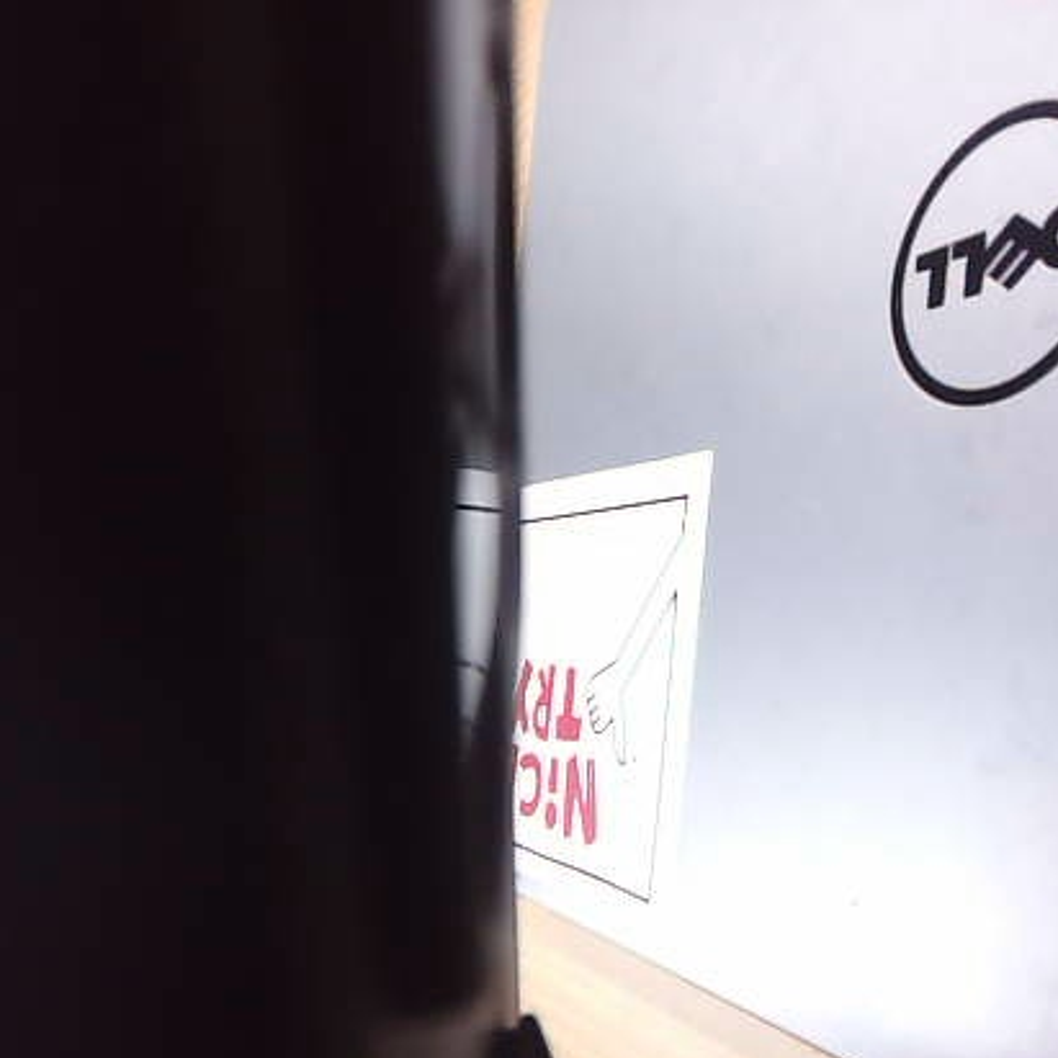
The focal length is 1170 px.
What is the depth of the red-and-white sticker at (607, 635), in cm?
24.1
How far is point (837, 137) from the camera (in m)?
0.19
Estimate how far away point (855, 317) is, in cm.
18.3
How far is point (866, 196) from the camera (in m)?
0.18
